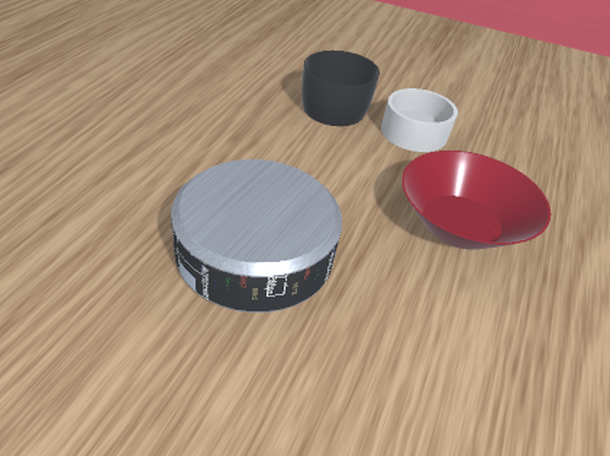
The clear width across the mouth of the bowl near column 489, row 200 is 3 inches.
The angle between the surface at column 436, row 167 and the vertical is 39°.
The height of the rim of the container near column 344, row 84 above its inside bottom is 1 inch.
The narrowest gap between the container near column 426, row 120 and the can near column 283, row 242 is 4 inches.
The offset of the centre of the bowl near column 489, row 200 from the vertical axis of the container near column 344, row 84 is 5 inches.
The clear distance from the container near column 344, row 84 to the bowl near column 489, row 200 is 3 inches.
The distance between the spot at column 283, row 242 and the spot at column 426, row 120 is 8 inches.
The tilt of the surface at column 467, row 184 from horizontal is 50°.
